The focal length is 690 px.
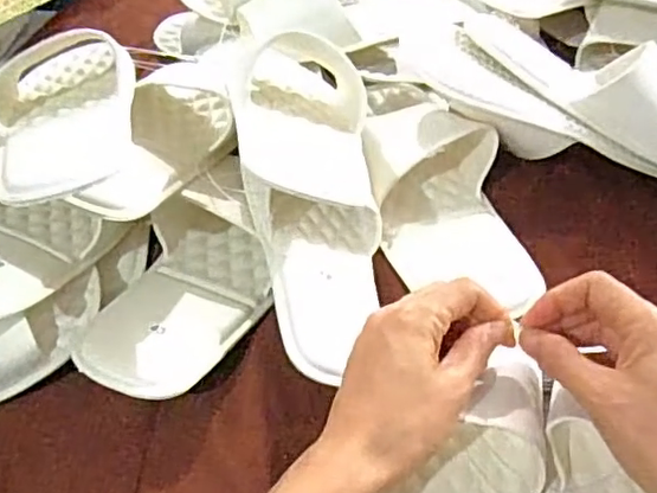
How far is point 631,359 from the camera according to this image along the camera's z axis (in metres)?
0.335

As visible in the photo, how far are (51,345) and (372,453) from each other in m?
0.239

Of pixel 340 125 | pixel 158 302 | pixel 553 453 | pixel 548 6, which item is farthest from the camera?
pixel 548 6

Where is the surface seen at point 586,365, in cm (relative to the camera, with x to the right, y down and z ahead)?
(12.7, 5.8, 34.8)

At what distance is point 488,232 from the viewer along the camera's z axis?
20.94 inches

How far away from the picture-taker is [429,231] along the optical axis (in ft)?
1.780

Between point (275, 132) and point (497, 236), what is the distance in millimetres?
186

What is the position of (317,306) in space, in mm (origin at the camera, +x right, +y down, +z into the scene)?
(-7, 39, 458)

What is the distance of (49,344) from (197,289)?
0.103 meters

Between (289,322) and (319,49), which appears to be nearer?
(289,322)

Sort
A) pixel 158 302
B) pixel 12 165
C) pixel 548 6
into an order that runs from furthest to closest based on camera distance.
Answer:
1. pixel 548 6
2. pixel 158 302
3. pixel 12 165

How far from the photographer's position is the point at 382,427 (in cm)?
32.7

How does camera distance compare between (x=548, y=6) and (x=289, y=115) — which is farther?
(x=548, y=6)

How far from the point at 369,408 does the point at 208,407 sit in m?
0.147

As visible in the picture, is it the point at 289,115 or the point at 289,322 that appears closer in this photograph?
the point at 289,322

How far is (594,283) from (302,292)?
0.183 metres

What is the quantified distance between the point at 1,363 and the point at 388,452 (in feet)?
0.841

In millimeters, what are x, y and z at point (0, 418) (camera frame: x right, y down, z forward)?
(-203, 106, 433)

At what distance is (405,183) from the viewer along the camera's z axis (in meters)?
0.572

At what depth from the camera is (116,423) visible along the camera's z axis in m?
0.432

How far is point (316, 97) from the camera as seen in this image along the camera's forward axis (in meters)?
0.573

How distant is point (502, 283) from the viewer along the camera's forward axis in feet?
1.635

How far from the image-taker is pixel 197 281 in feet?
1.656
